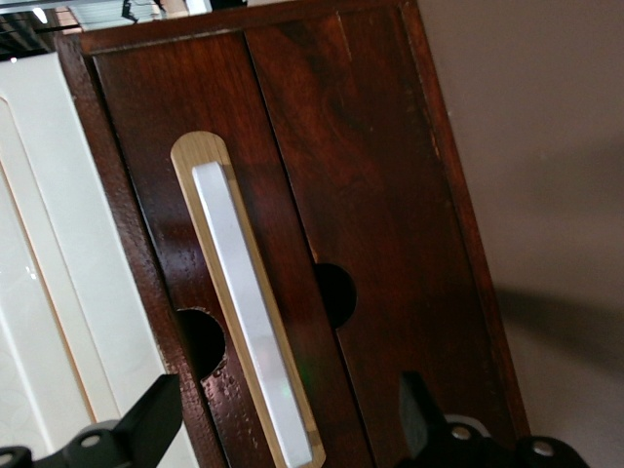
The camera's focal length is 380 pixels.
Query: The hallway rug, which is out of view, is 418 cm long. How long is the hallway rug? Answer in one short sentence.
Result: The hallway rug is 418 cm long.
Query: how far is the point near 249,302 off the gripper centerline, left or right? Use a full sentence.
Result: The side-to-side move that centers the gripper on the point near 249,302 is 19 mm to the left.
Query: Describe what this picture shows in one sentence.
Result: A dark reddish-brown wooden piece of furniture with two round cutouts has a long white bar with a light wood-coloured backing in front of it, with black gripper fingers at the bottom edge.
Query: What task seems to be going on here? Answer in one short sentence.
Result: A gripper seems to be reaching toward a dark wooden piece of furniture, perhaps to handle the long white bar.
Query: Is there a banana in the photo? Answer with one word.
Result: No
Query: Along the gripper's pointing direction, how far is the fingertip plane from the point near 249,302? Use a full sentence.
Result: The along-axis distance from the fingertips to the point near 249,302 works out to 21 mm.
